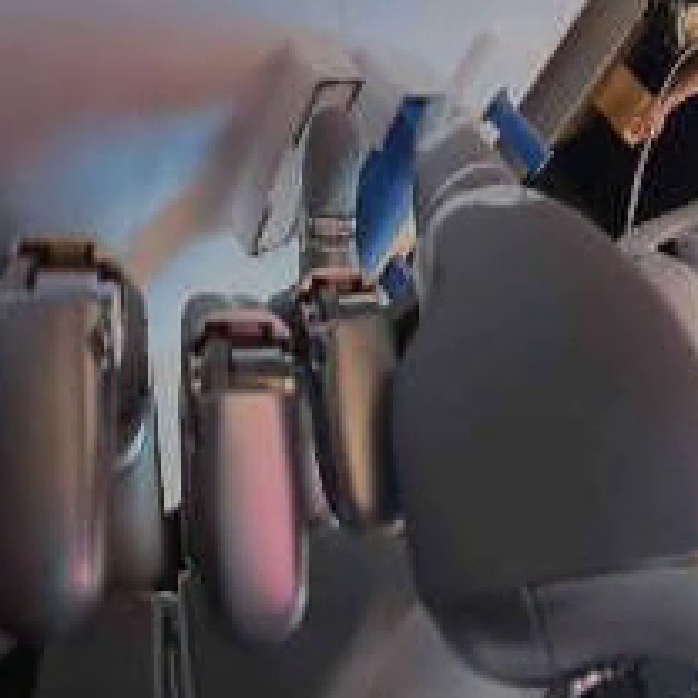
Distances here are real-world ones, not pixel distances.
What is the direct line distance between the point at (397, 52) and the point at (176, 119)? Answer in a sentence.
Between the point at (397, 52) and the point at (176, 119), the distance is 8.3 cm.
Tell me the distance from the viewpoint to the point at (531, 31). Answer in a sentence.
The point at (531, 31) lies at roughly 21.8 cm from the camera.
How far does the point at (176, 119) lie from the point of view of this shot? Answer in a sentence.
The camera sees the point at (176, 119) at a depth of 9.6 cm.
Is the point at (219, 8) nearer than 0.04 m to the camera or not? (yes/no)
no
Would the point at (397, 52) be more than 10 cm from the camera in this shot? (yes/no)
yes
